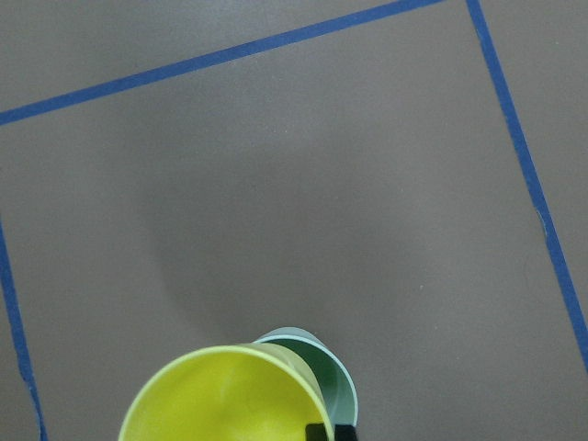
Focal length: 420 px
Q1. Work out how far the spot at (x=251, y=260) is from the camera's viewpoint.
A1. About 12.6 in.

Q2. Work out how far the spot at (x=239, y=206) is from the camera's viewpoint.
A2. About 12.8 in.

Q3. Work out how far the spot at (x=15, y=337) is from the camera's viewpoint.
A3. About 12.5 in.

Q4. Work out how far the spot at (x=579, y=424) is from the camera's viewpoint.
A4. About 12.2 in.

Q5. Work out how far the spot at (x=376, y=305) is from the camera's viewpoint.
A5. About 12.5 in.

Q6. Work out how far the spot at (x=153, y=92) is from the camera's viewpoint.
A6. About 13.1 in.

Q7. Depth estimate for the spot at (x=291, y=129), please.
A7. About 12.9 in.

